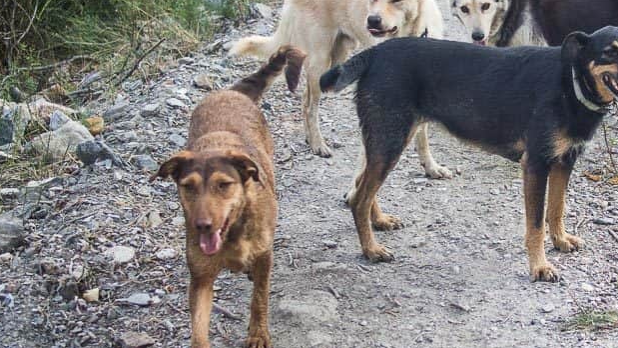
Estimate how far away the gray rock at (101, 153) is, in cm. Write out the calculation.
Opposite edges: (76, 157), (123, 159)
Actual size: about 29.0 cm
Apparent size = sqrt((123 - 76)^2 + (159 - 157)^2) = 47 px
Focal length: about 950 px
Distance = focal length * actual size / apparent size = 950 * 29.0 / 47 = 586.2 cm
